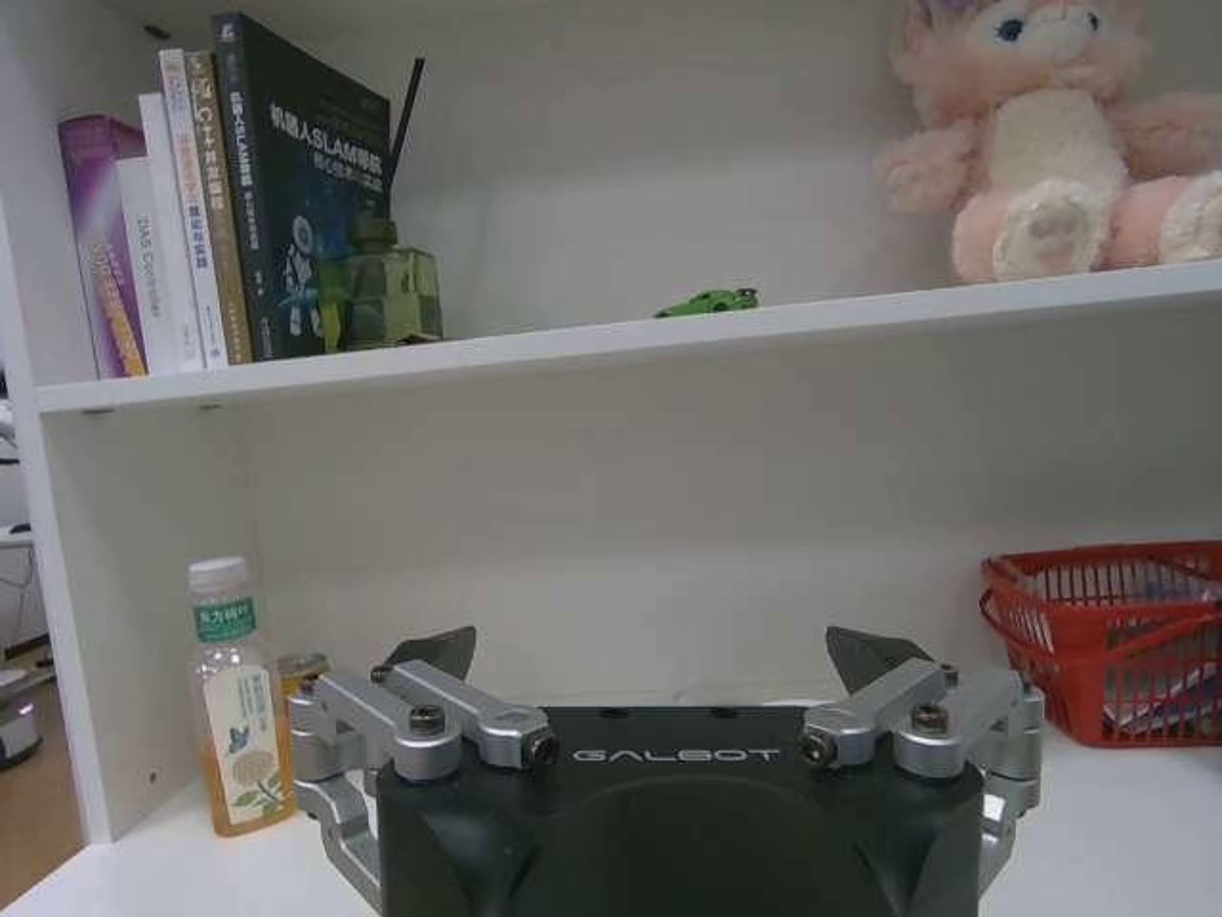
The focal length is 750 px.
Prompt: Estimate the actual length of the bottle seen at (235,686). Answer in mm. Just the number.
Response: 206

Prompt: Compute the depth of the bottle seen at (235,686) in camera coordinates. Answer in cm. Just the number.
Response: 55.2

